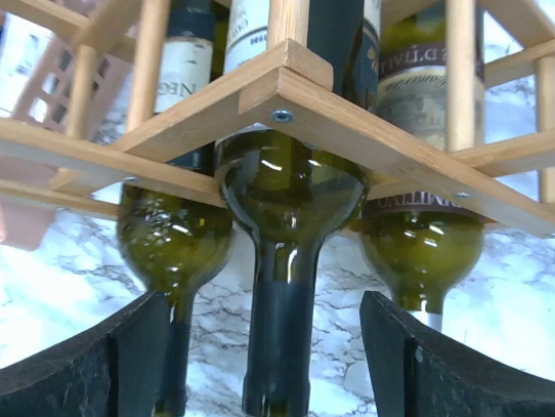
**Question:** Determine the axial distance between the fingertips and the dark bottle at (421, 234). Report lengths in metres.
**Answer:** About 0.082 metres, forward only.

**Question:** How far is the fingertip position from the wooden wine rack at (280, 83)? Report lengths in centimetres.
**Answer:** My estimate: 6.9 centimetres.

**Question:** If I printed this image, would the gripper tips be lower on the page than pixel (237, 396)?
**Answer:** No.

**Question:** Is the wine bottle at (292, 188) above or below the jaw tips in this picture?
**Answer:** The wine bottle at (292, 188) appears above the jaw tips in the picture.

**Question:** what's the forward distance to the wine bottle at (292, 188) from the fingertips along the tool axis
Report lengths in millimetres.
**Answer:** Still 58 millimetres.

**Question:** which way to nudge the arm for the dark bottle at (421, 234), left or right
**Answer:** Right, as far as I can tell.

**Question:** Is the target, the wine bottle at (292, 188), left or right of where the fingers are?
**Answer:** Hmm, right.

